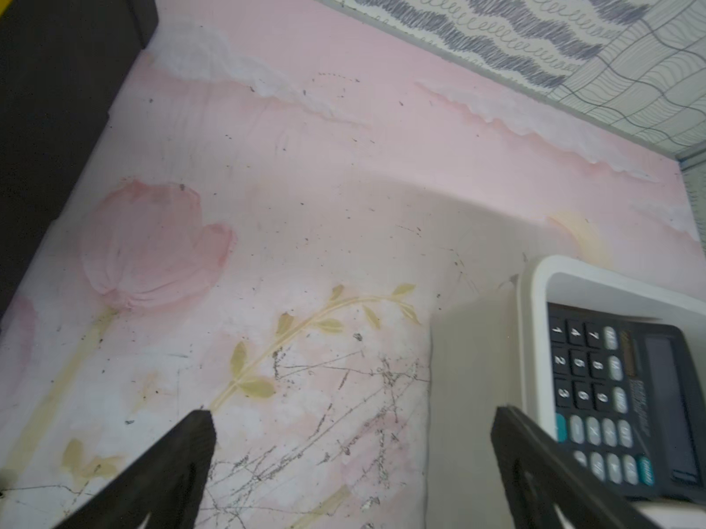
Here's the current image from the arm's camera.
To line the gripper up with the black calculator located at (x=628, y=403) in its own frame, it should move 21.6 centimetres right and 11.3 centimetres down.
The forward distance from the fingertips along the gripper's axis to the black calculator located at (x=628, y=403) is 9.7 centimetres.
